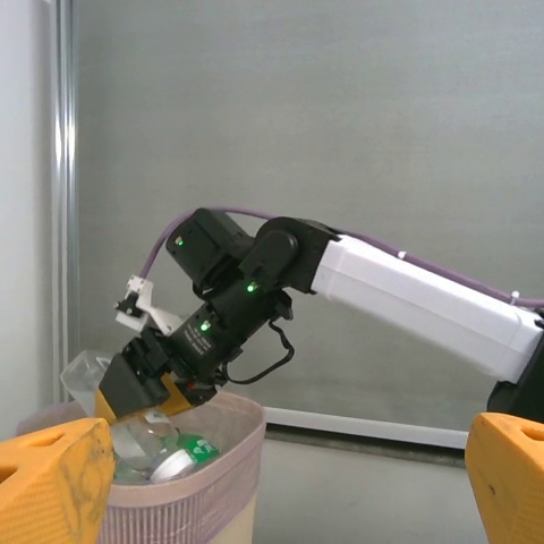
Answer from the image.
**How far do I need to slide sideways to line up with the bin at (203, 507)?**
8.0 cm left

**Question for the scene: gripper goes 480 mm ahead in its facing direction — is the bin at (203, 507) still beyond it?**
nope

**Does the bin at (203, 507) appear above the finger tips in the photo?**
nope

